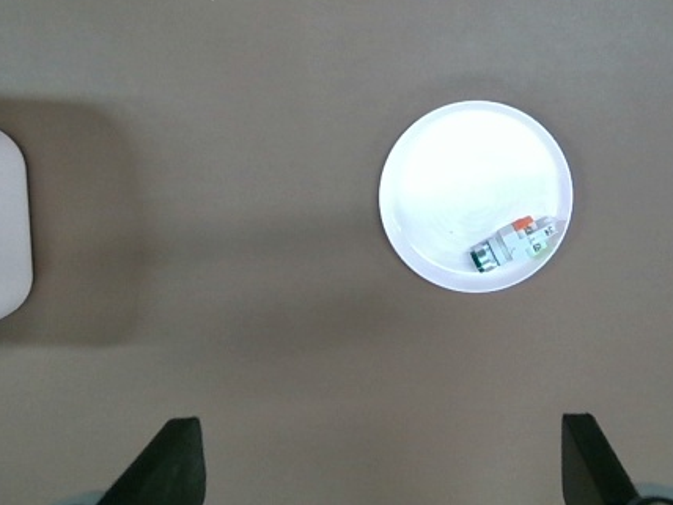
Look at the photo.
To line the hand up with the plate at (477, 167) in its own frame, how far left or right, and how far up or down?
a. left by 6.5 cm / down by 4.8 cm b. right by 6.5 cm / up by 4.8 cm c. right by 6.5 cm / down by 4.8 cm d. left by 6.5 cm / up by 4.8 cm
b
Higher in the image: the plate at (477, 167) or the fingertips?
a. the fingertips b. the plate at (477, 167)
b
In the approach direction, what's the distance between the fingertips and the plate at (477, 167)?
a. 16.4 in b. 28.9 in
a
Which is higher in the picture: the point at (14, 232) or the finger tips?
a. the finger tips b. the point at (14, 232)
b
